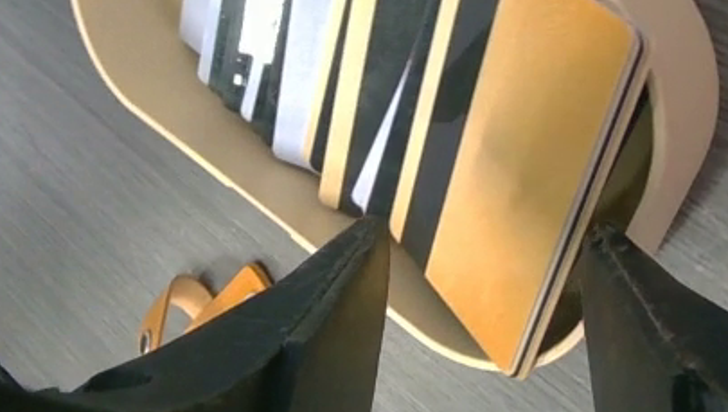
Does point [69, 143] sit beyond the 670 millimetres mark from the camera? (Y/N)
N
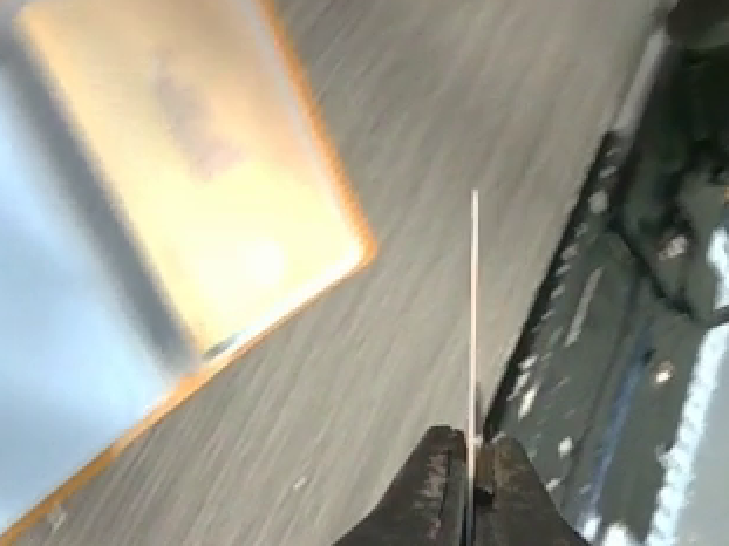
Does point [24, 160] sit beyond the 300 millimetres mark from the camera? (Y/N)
N
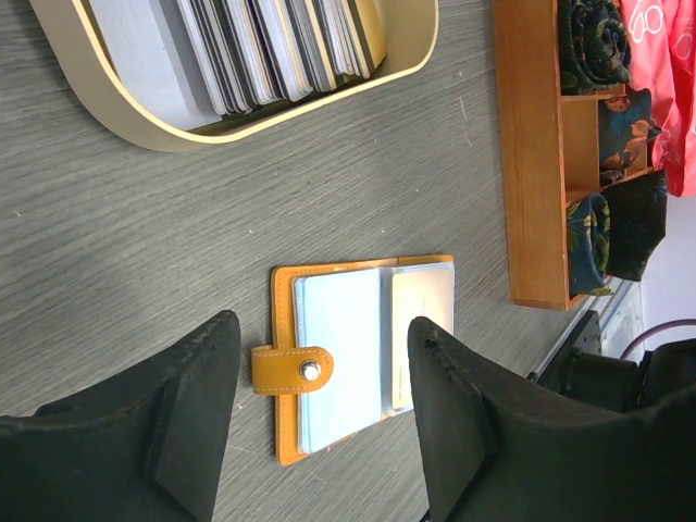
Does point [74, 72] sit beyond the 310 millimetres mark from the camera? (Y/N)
N
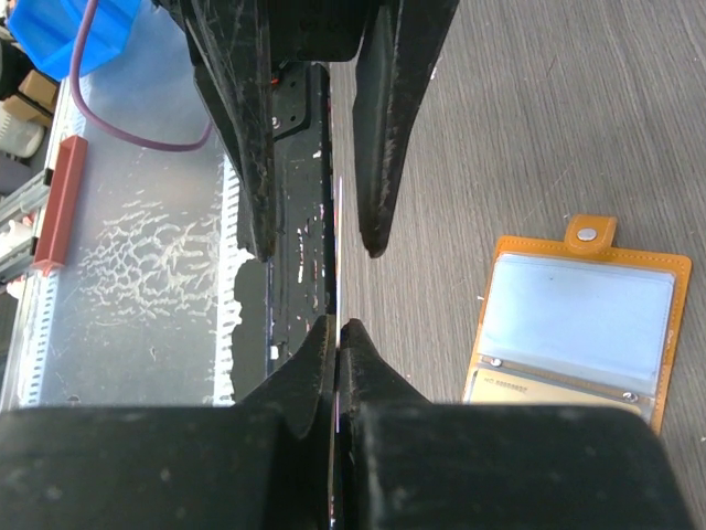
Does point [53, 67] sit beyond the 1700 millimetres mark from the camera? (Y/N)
N
